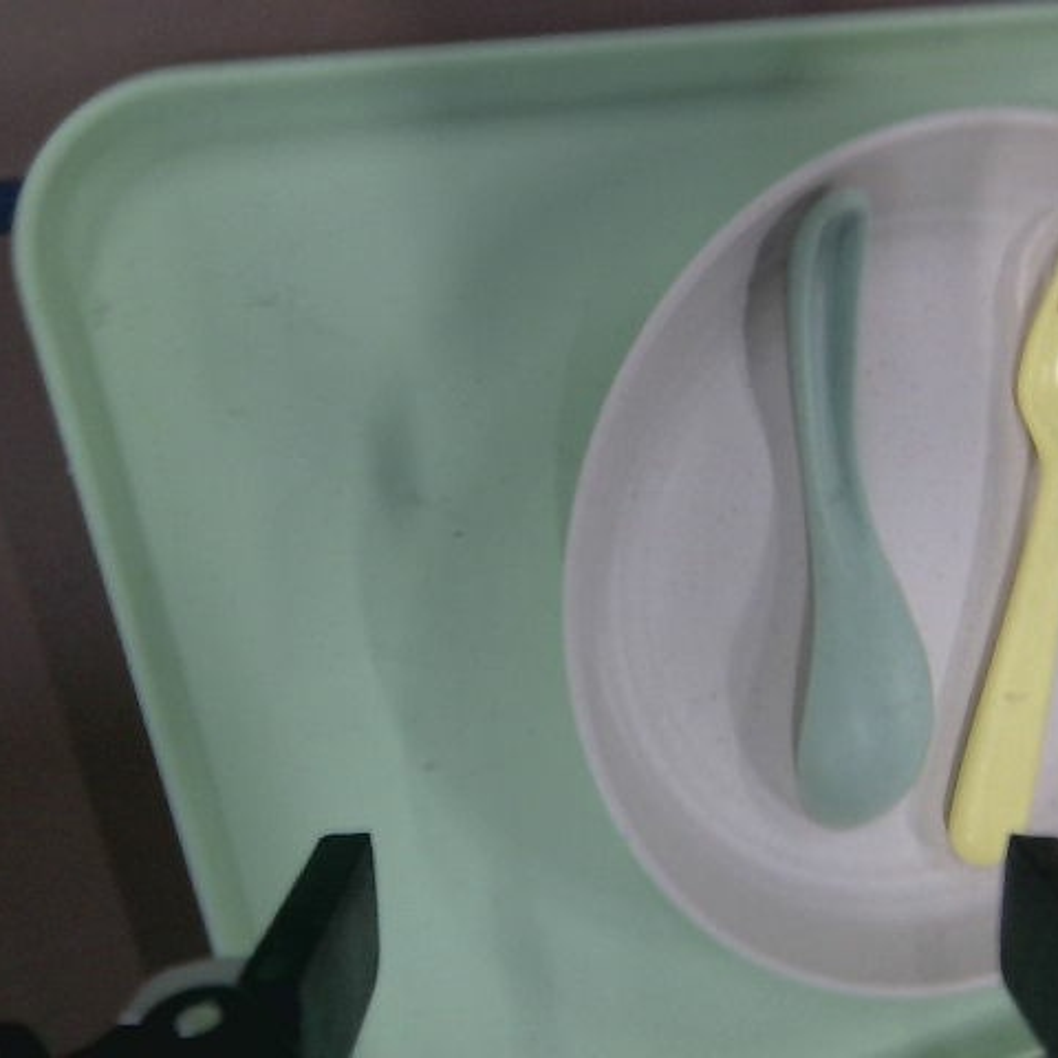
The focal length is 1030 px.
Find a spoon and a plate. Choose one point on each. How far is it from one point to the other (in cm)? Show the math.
Spoon: at (867, 717), depth ≈ 26.5 cm
Plate: at (691, 611), depth ≈ 25.5 cm
Difference in the image plane ≈ 5.4 cm
Depth difference = 26.5 - 25.5 = 1.0 cm
Straight-line distance = sqrt(difference in the image plane^2 + depth difference^2) = sqrt(5.4^2 + 1.0^2) = 5.5 cm
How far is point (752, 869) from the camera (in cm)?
27.0
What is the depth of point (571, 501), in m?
0.244
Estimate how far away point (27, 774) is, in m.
0.229
